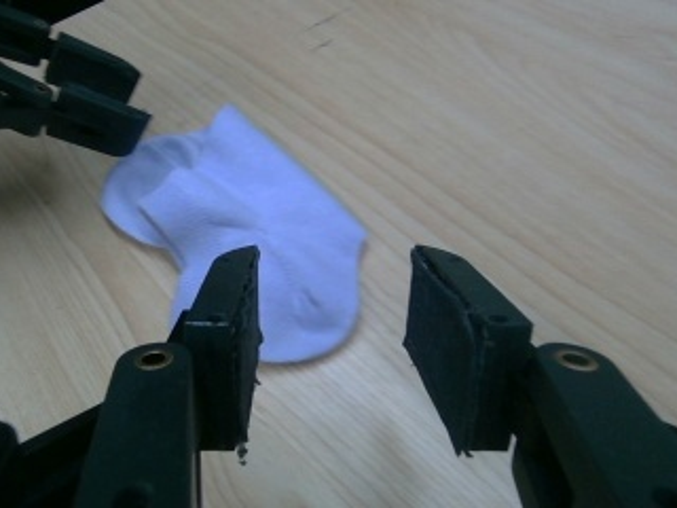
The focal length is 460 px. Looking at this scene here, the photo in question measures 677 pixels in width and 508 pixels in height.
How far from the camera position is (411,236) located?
0.650ft

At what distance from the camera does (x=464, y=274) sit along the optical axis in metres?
0.090

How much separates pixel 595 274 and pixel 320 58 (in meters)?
0.186

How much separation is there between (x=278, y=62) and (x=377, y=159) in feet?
0.328

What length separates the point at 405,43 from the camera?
276mm

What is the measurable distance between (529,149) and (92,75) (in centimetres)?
21.0

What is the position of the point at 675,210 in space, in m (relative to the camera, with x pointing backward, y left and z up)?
(-0.201, -0.137, 0.018)

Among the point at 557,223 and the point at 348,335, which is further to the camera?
the point at 557,223

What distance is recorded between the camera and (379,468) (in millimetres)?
148

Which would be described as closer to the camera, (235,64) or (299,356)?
(299,356)

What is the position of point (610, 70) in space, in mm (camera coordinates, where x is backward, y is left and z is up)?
(-253, -141, 96)

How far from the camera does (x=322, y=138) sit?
0.234 m

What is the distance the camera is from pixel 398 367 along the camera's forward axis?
0.166 metres

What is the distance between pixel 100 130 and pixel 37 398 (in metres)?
0.114

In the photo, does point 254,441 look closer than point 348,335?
Yes

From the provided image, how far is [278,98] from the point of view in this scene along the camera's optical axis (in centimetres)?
25.3

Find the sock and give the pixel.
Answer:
(250,240)

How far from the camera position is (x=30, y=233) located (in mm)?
206
